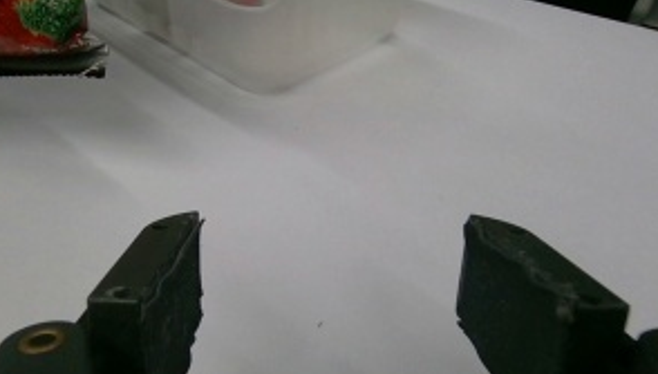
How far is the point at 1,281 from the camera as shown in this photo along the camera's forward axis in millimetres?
173

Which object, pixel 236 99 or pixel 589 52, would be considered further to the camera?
pixel 589 52

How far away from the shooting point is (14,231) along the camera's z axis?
0.192m

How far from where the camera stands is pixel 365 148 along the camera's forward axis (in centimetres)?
25.0

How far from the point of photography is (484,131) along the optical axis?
269 millimetres

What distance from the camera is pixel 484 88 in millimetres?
303

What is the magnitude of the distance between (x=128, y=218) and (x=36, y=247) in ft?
0.123

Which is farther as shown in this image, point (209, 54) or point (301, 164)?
point (209, 54)

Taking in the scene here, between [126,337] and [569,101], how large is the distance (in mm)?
292

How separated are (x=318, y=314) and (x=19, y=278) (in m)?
0.115

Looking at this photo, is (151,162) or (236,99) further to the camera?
(236,99)

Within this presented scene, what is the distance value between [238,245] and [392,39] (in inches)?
8.42

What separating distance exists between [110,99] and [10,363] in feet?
0.782

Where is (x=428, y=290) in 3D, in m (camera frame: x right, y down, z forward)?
(0.037, 0.039, 0.184)

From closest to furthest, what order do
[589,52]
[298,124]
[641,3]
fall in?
[298,124] → [589,52] → [641,3]

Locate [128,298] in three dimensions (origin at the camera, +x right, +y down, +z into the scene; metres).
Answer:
(-0.028, 0.016, 0.065)

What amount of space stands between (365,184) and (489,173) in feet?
0.200

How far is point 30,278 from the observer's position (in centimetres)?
17.4

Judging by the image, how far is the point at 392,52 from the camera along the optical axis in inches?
13.09

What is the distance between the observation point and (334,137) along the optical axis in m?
0.256

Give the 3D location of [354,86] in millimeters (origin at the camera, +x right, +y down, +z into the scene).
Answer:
(15, -60, 297)

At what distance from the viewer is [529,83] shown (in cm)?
31.0

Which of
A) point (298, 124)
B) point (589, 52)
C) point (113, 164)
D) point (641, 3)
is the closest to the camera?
point (113, 164)
